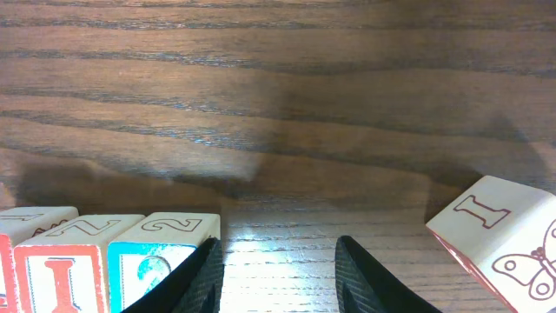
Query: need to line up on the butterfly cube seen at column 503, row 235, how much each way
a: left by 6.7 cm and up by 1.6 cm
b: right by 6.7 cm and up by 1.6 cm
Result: b
